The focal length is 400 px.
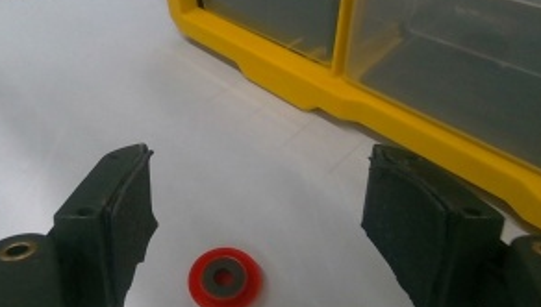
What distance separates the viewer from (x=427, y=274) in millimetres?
85

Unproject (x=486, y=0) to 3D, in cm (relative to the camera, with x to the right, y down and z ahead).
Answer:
(7.7, -5.5, 15.4)

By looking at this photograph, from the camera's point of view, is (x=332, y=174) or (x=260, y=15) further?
(x=260, y=15)

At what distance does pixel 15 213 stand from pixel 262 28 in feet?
0.562

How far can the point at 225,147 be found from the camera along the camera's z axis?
0.725ft

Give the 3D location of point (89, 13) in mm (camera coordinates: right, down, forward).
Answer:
(-152, -118, 327)

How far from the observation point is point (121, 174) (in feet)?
0.275

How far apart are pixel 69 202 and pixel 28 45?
0.282 metres

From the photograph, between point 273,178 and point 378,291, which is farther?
point 273,178

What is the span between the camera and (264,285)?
166mm

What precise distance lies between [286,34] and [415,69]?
0.258 feet

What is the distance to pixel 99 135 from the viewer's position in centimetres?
22.6

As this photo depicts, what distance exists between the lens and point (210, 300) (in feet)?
0.506

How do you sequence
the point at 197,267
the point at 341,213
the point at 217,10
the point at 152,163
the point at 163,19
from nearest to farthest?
the point at 197,267, the point at 341,213, the point at 152,163, the point at 217,10, the point at 163,19

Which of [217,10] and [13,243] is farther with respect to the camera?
[217,10]

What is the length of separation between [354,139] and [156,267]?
12.3 cm

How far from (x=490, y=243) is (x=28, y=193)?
0.204 metres

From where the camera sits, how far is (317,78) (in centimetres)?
22.2

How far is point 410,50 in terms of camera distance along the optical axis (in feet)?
0.609

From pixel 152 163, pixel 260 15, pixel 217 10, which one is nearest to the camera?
pixel 152 163

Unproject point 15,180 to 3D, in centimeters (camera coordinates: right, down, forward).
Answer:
(-13.7, 1.4, 20.2)

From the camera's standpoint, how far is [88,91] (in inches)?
10.02

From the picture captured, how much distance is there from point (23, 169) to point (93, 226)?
0.574 feet
